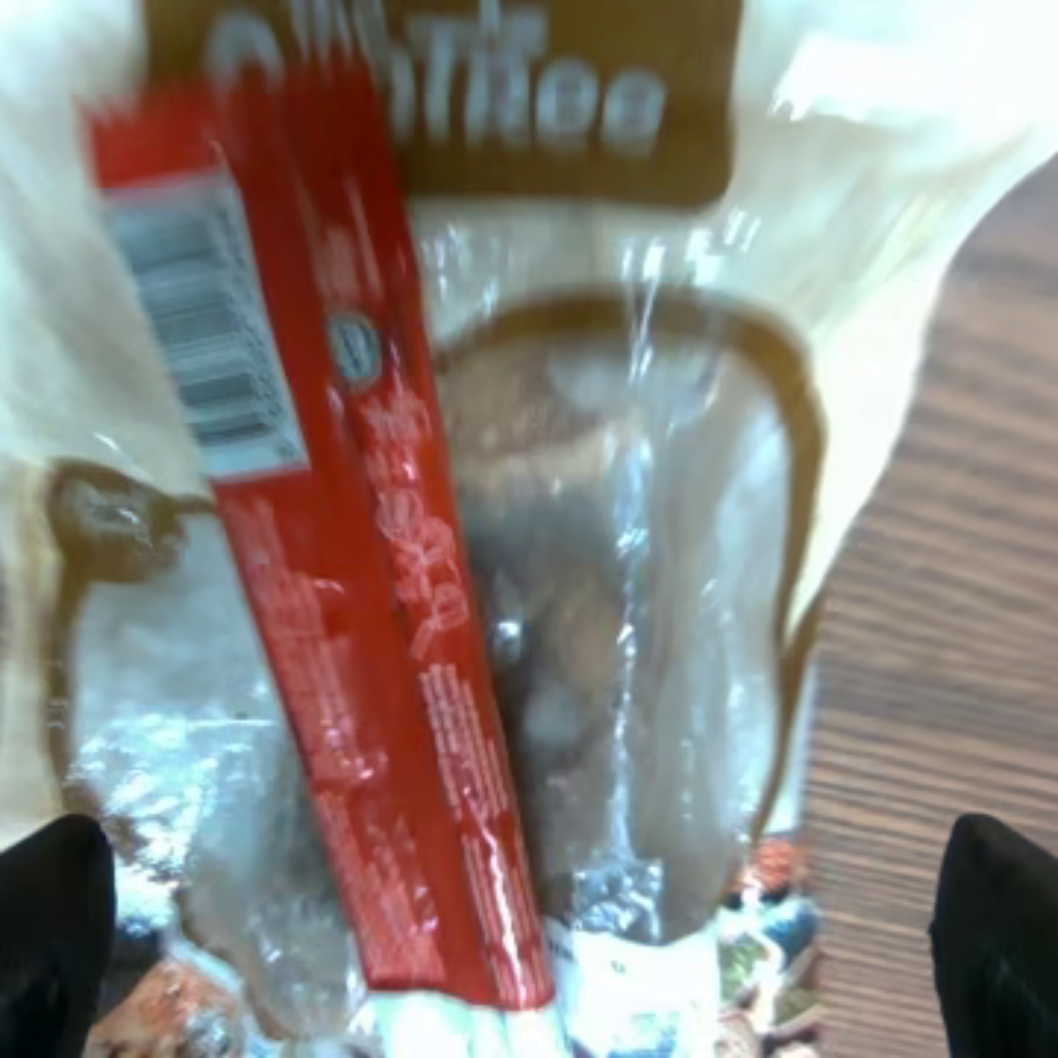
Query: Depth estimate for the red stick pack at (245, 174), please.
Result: about 10.2 cm
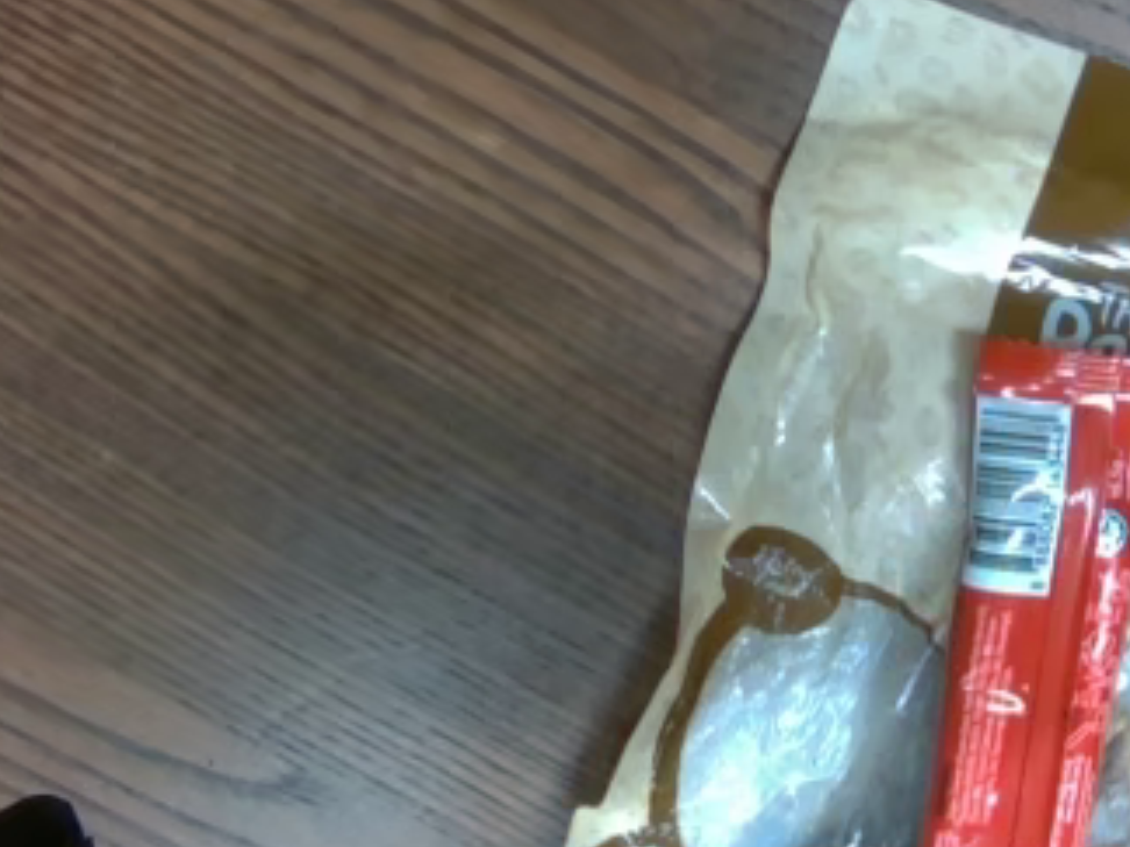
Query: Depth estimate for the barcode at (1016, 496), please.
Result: about 18.9 cm
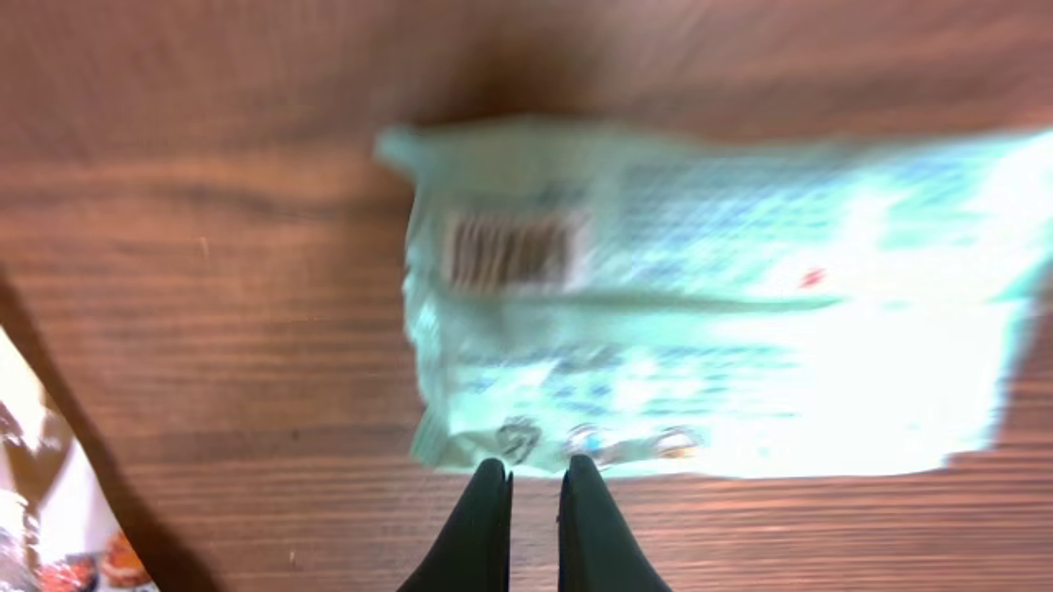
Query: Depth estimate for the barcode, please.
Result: about 11.6 cm
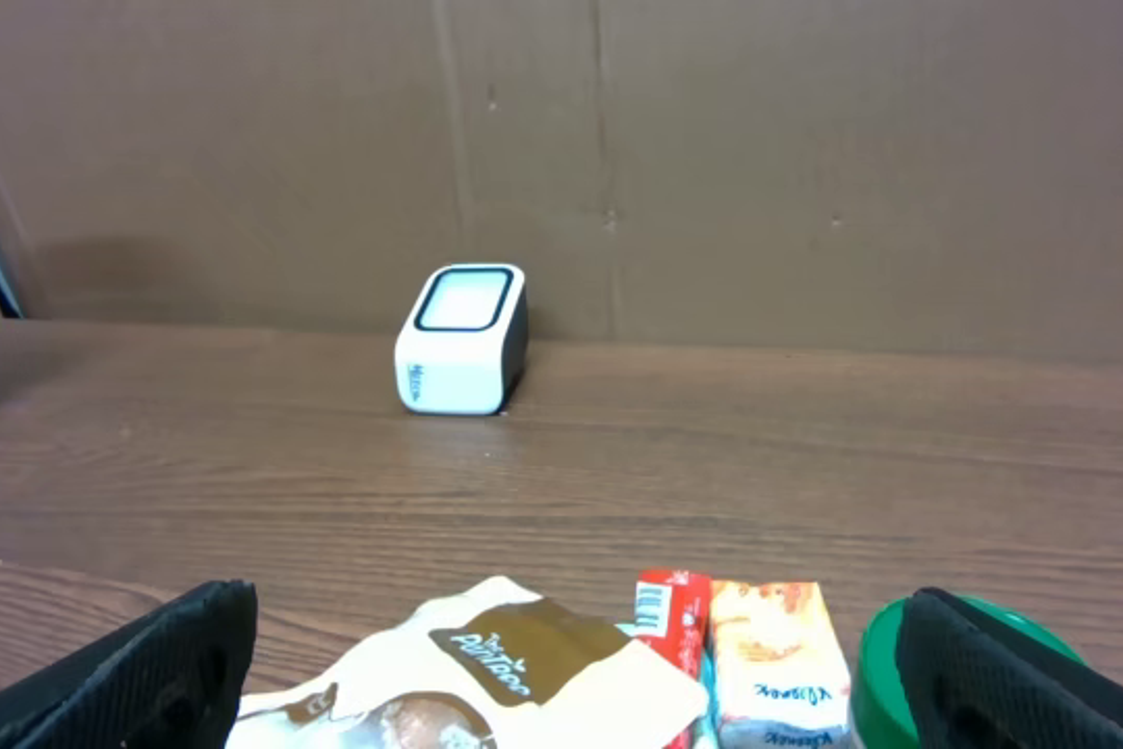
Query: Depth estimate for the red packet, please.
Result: about 30.6 cm
